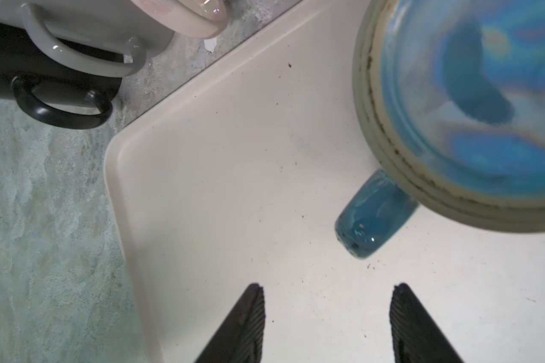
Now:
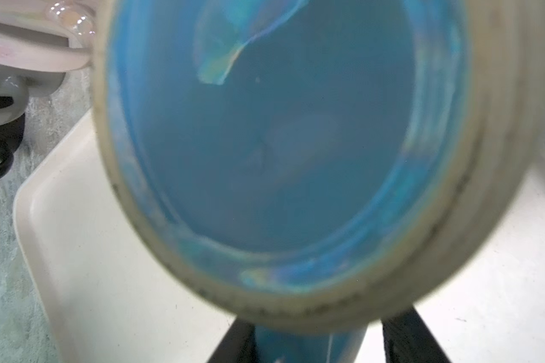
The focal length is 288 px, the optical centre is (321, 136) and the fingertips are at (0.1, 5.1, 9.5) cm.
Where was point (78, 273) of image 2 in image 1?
[156, 221]
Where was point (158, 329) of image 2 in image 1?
[230, 278]
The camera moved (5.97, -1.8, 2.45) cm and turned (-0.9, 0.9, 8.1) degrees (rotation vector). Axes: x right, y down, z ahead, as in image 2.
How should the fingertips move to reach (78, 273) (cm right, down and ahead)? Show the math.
Match in image 1: (156, 221)
Lens distortion: small
Corrected for the turn = (156, 221) rotated by (0.9, -0.9, -8.1) degrees = (164, 240)
Shift in x = 164 - 78 = 86 px
Pixels from centre = 164 - 321 = -157 px
Depth = (focal length · move right - pixels from centre · move ahead) / shift = (288 · 5.97 - (-157) · 2.45) / 86 = (1719.36 - (-384.65)) / 86 = 2104.01 / 86 = 24.5 cm
Right of the camera ≈ -20.8 cm
Down from the camera ≈ 10.9 cm
From the fingertips = (right, down, depth) - fingertips = (-20.8, 10.9, 24.5) - (0.1, 5.1, 9.5) = (-20.9, 5.8, 15.0) cm
Between the fingers? no
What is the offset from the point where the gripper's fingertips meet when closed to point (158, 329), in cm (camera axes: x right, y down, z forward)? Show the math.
Match in image 1: (230, 278)
Lens distortion: small
Corrected for the turn = (230, 278) rotated by (0.9, -0.9, -8.1) degrees = (246, 285)
Shift in x = 246 - 158 = 88 px
Pixels from centre = 246 - 321 = -75 px
Depth = (focal length · move right - pixels from centre · move ahead) / shift = (288 · 5.97 - (-75) · 2.45) / 88 = (1719.36 - (-183.75)) / 88 = 1903.11 / 88 = 21.6 cm
Right of the camera ≈ -12.3 cm
Down from the camera ≈ 13.6 cm
From the fingertips = (right, down, depth) - fingertips = (-12.3, 13.6, 21.6) - (0.1, 5.1, 9.5) = (-12.4, 8.5, 12.1) cm
Between the fingers? no
